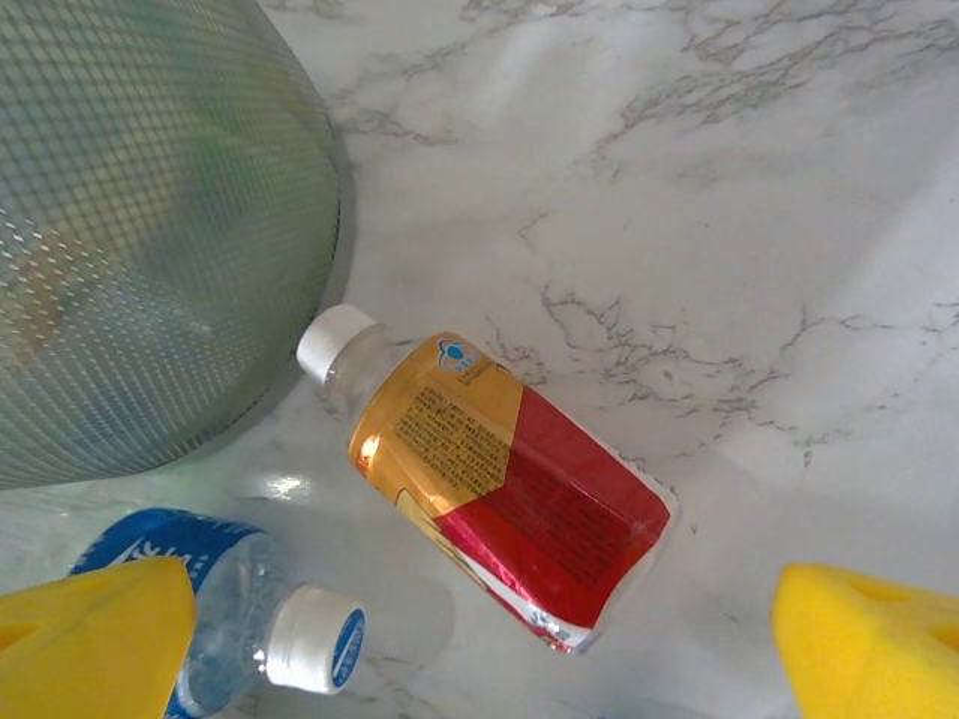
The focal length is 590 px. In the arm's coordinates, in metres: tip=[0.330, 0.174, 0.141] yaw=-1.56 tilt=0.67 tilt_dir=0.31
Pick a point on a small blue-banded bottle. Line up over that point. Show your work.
Small blue-banded bottle: pixel (280, 629)
Going straight down, the gripper lands at: (543, 548)
Offset right in the image ~ -0.086 m
Offset up in the image ~ -0.028 m
Image right, in the arm's axes = (cos(yaw), sin(yaw)) = (cos(-1.56), sin(-1.56)) = (0.011, -1.000)
Image up, in the arm's axes = (-sin(yaw), cos(yaw)) = (1.000, 0.011)
Move = offset right * image right + offset up * image up = -0.086 * (0.011, -1.000) + (-0.028) * (1.000, 0.011) = (-0.029, 0.086) m
Target = tip + move = (0.330, 0.174) + (-0.029, 0.086) = (0.301, 0.260) m
Length of the move = sqrt((-0.029)**2 + 0.086**2) = 0.091 m
Lined up before moving (within 0.02 m)? 0.091 >= 0.02, so no
